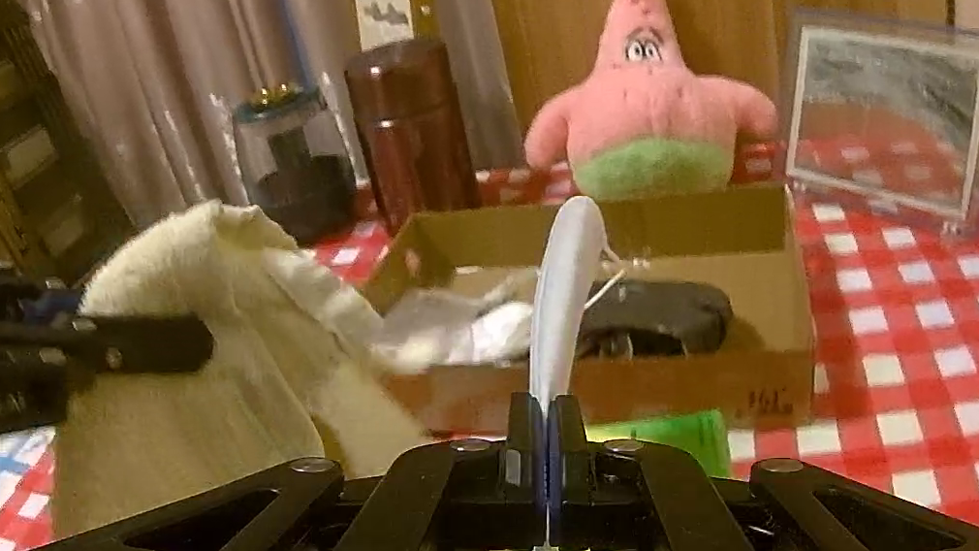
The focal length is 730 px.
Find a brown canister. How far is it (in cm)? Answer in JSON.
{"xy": [412, 121], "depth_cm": 69.7}
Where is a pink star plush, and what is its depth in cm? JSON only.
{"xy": [648, 110], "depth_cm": 64.1}
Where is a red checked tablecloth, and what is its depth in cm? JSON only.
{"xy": [978, 343], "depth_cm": 45.0}
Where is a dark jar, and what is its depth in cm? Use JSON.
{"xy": [285, 160], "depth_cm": 76.3}
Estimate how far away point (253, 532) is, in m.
0.076
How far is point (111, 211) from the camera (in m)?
2.212
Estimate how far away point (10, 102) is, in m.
1.871
